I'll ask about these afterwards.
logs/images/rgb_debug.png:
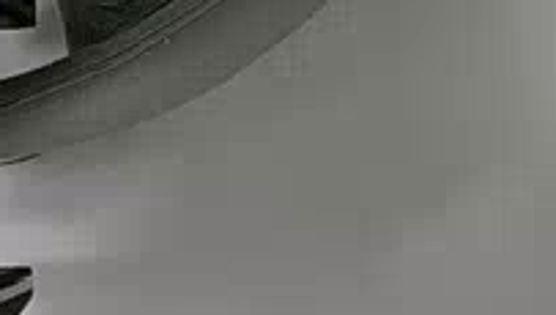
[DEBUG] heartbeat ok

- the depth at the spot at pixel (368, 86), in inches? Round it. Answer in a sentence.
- It's roughly 6 in from the lens.
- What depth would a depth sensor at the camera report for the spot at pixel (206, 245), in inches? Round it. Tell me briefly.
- Somewhere near 7 in.
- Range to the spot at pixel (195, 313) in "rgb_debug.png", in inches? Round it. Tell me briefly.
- 7 in.
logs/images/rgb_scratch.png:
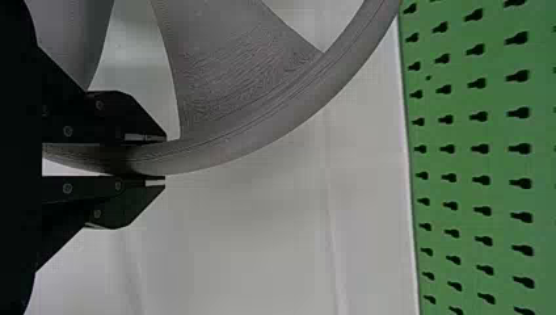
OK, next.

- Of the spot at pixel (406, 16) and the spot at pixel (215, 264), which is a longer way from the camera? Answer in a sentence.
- My answer is the spot at pixel (406, 16).
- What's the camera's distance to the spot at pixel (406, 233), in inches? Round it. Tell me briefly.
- Approximately 22 in.
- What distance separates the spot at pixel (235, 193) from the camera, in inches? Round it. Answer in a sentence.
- It's 14 in away.
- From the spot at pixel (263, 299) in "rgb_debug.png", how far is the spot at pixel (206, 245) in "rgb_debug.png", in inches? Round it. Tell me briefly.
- Close to 1 in.
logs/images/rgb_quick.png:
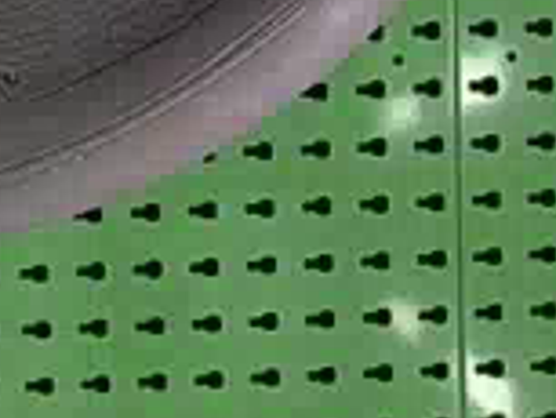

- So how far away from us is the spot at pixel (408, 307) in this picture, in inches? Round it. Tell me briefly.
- Close to 28 in.
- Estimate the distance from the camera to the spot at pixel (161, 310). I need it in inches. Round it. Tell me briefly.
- 27 in or so.
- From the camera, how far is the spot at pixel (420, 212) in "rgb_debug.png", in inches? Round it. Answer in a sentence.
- I'd estimate 6 in.
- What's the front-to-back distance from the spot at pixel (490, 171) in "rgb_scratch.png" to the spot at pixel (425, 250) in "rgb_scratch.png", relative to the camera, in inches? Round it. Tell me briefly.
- 5 in farther.
